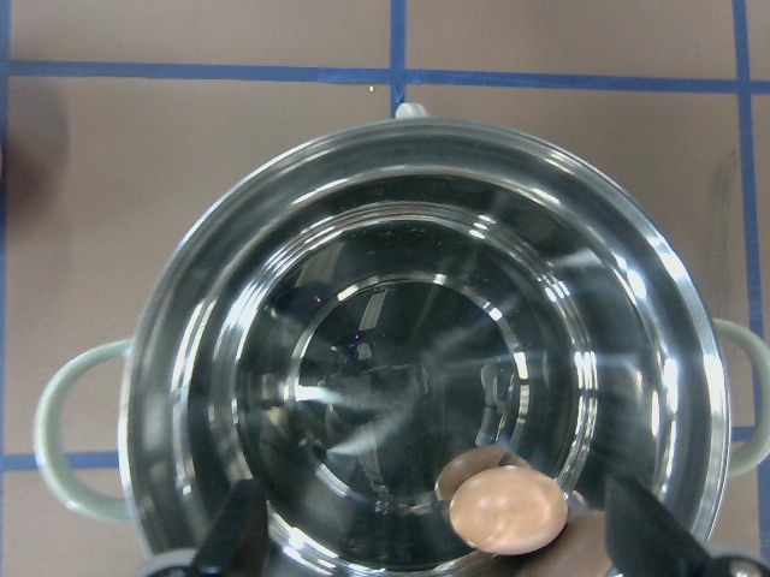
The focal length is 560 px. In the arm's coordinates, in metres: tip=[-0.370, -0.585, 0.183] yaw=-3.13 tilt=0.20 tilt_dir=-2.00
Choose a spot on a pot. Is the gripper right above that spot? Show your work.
Pot: pixel (418, 291)
Going straight down, the gripper lands at: (388, 416)
Gap right in the image ≈ 0.016 m
Gap up in the image ≈ 0.068 m
Image right, in the arm's axes = (cos(yaw), sin(yaw)) = (cos(-3.13), sin(-3.13)) = (-1.000, -0.012)
Image up, in the arm's axes = (-sin(yaw), cos(yaw)) = (0.012, -1.000)
Move = gap right × image right + gap up × image up = 0.016 × (-1.000, -0.012) + 0.068 × (0.012, -1.000) = (-0.015, -0.068) m
Target = tip + move = (-0.370, -0.585) + (-0.015, -0.068) = (-0.385, -0.653) m
Length of the move = √((-0.015)² + (-0.068)²) = 0.070 m
Lined up (within 0.02 m)? 0.070 ≥ 0.02, so no
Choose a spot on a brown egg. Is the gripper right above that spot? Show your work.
Brown egg: pixel (509, 510)
Going straight down, the gripper lands at: (388, 416)
Gap right in the image ≈ 0.053 m
Gap up in the image ≈ -0.039 m
Image right, in the arm's axes = (cos(yaw), sin(yaw)) = (cos(-3.13), sin(-3.13)) = (-1.000, -0.012)
Image up, in the arm's axes = (-sin(yaw), cos(yaw)) = (0.012, -1.000)
Move = gap right × image right + gap up × image up = 0.053 × (-1.000, -0.012) + (-0.039) × (0.012, -1.000) = (-0.053, 0.038) m
Target = tip + move = (-0.370, -0.585) + (-0.053, 0.038) = (-0.423, -0.547) m
Length of the move = √((-0.053)² + 0.038²) = 0.065 m
Lined up (within 0.02 m)? 0.065 ≥ 0.02, so no
